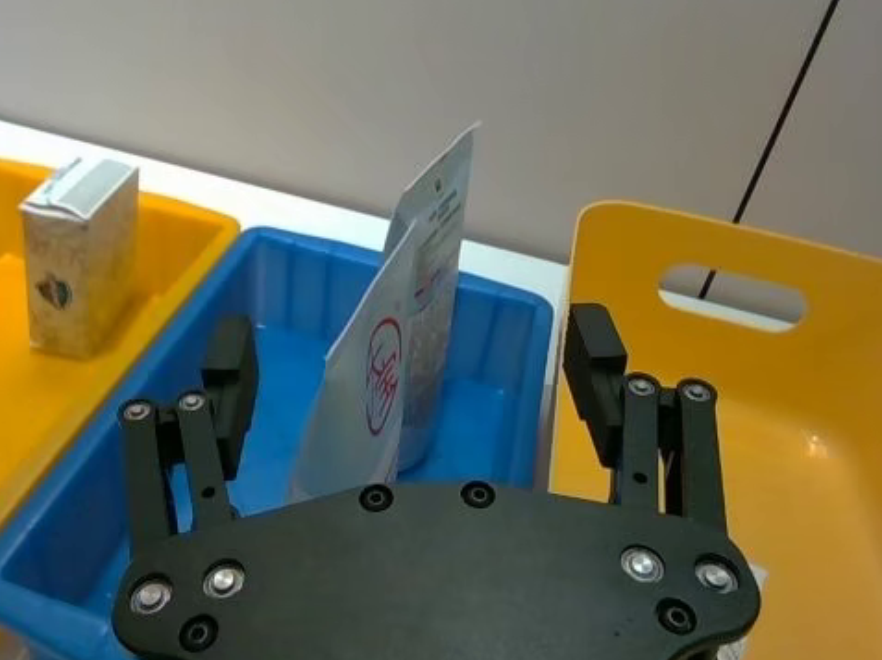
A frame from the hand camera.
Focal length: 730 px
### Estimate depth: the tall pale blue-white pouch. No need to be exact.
around 23 cm

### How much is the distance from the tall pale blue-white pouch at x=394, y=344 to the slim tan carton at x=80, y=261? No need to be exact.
around 18 cm

